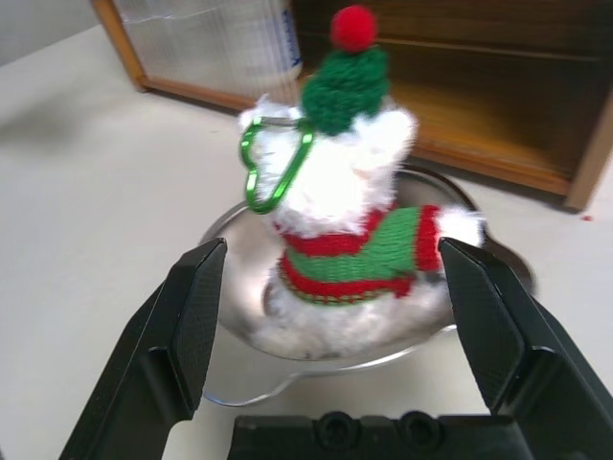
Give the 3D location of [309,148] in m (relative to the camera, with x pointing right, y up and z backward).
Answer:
(0.003, 0.033, -0.153)

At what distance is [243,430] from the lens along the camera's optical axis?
62mm

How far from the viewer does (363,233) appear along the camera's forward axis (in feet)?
0.531

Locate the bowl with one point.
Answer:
(239, 315)

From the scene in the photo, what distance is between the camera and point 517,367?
7.0 cm

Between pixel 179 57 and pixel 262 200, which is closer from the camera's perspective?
pixel 262 200

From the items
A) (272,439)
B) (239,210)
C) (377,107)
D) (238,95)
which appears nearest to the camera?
(272,439)

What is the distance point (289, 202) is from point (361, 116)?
0.144 ft

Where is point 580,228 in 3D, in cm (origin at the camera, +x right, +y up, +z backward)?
(16.6, 0.1, -22.2)

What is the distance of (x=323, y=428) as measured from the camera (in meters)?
0.062

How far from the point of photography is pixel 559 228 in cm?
22.5

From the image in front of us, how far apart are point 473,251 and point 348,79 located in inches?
3.18

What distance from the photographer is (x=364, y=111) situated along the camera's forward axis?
146 mm

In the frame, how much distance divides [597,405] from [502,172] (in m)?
0.212

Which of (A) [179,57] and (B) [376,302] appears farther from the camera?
(A) [179,57]

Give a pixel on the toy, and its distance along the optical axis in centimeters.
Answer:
(349, 216), 15.6 centimeters

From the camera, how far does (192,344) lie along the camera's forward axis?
8.0 centimetres

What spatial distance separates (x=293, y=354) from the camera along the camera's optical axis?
0.611 ft

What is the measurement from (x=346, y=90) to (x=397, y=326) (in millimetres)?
103
